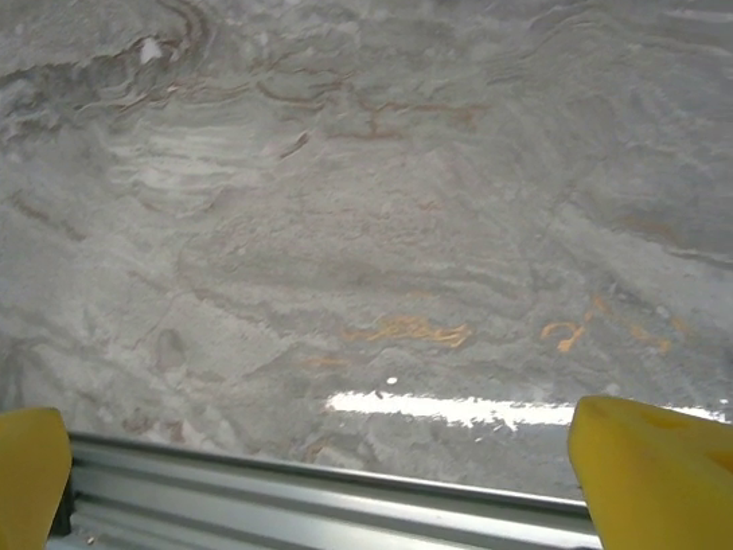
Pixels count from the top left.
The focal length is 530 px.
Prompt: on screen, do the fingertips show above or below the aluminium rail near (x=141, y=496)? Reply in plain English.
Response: The fingertips appear above the aluminium rail near (x=141, y=496) in the image.

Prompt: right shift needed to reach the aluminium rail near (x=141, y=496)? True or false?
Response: False.

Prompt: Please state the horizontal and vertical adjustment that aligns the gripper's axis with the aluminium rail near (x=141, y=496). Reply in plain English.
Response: The in-plane displacement from the gripper axis to the aluminium rail near (x=141, y=496) amounts to 5.4 in left and 11.9 in down.

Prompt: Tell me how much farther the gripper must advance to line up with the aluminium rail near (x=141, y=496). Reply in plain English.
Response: The forward offset of the aluminium rail near (x=141, y=496) from the gripper's fingertips along the gripper's pointing direction is 8.6 in.

